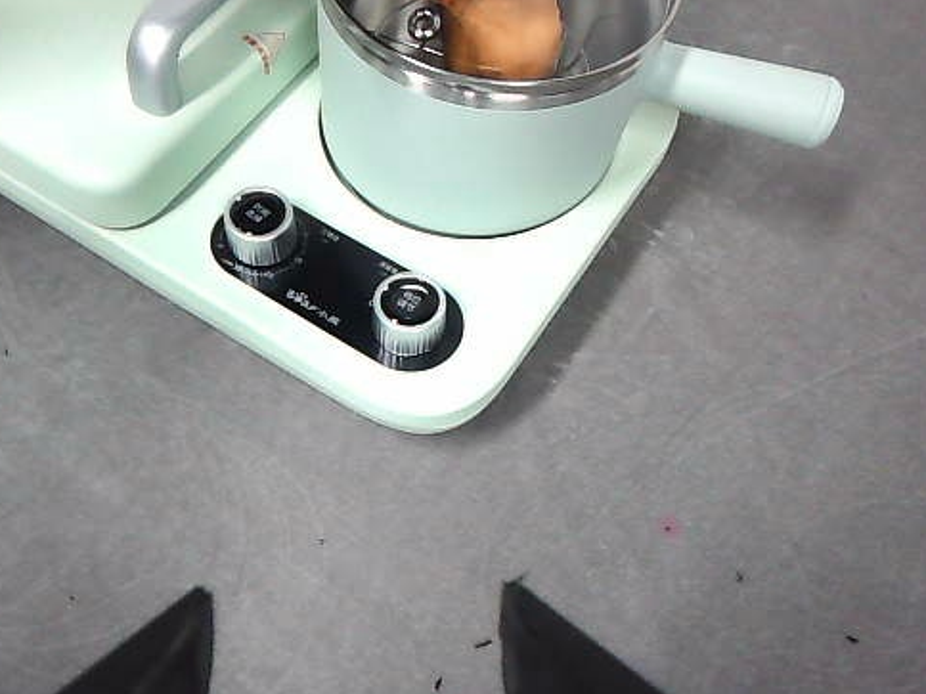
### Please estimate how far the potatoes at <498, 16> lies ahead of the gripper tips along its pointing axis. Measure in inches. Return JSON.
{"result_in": 11.8}

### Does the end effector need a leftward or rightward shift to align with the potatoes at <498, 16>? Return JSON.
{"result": "right"}

